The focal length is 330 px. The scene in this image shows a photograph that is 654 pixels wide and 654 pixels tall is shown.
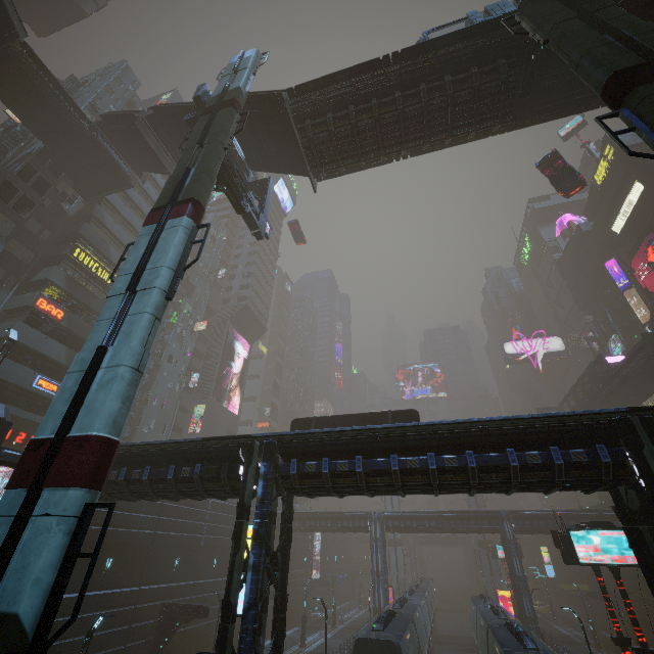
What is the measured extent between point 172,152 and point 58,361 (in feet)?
67.1

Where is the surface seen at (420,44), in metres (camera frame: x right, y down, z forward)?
(4.87, -14.70, 17.02)

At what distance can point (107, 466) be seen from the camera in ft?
24.6

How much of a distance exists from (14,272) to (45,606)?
33.2m

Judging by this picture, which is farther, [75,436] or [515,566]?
[515,566]

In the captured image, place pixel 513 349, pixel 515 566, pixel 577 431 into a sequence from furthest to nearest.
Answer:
pixel 513 349 → pixel 515 566 → pixel 577 431

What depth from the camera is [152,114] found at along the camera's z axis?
84.3ft

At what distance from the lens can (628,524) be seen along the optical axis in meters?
11.4

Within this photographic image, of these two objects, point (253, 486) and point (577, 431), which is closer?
point (577, 431)

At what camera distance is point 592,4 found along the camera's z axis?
38.0ft

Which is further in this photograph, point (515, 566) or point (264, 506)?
point (515, 566)

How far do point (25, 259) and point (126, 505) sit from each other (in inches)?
952

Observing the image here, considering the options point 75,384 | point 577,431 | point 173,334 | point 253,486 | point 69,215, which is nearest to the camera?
point 75,384

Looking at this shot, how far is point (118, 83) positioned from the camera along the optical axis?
136ft

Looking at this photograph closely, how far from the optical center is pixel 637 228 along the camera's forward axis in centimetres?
4378

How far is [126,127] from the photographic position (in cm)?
2673

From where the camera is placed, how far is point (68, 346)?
96.9 ft

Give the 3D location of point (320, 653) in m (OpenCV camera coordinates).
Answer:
(-0.65, 31.76, 31.81)

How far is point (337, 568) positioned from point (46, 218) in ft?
233

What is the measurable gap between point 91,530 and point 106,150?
31050mm

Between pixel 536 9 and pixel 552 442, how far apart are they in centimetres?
1629

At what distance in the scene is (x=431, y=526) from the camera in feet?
117

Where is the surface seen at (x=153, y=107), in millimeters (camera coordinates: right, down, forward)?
(-13126, -16611, 24781)
